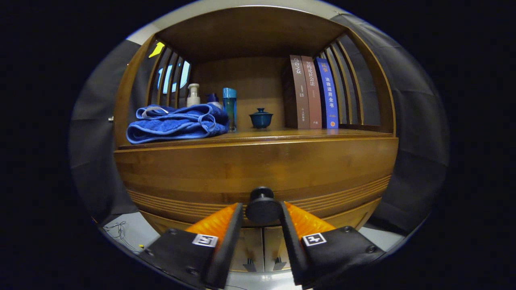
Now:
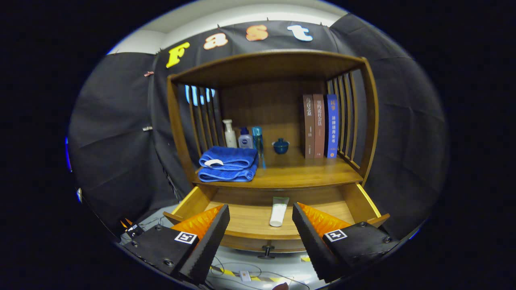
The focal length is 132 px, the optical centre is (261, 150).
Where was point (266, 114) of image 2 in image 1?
[242, 87]
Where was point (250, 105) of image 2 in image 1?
[225, 78]
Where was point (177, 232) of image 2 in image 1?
on the gripper
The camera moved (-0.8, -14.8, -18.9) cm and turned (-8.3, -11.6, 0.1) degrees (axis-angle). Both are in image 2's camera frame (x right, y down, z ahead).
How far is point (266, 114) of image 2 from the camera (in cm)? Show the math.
Match in image 1: (242, 87)
Lens distortion: too large to triangulate
Depth by eye ~ 60.5 cm
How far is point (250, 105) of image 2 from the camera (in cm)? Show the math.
Match in image 1: (225, 78)
Lens distortion: too large to triangulate
Depth by eye ~ 59.8 cm
